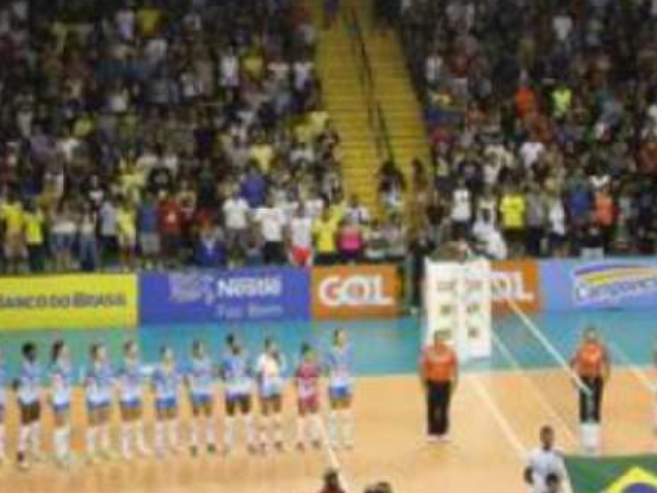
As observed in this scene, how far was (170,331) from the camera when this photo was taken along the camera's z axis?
1185 inches

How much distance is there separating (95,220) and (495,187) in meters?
6.59

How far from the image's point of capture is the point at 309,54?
37308mm

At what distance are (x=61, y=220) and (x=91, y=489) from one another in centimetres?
1012

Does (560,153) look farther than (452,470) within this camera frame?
Yes

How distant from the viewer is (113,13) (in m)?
37.6

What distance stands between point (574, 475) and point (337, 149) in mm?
17285

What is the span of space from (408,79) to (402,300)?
303 inches

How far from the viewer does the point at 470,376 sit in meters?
27.0

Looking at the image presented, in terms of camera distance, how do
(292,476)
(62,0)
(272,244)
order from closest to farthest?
(292,476) → (272,244) → (62,0)

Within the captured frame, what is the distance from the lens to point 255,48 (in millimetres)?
36900

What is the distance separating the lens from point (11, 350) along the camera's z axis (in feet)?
95.1

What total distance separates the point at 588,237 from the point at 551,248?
0.64 m

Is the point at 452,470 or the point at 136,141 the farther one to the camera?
the point at 136,141

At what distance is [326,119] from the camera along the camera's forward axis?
116ft

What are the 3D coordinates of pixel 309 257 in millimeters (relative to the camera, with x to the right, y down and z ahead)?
(-288, 171, 31770)

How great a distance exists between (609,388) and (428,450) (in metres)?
3.79

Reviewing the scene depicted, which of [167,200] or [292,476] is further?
[167,200]

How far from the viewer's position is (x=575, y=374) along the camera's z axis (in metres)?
23.7

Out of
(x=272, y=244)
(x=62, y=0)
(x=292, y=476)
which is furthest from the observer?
(x=62, y=0)

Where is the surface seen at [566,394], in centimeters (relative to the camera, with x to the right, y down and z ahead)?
(309, 193, 2598)

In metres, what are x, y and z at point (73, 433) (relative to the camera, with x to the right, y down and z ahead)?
(-3.06, 2.25, 24.42)

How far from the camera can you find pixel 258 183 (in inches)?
1301
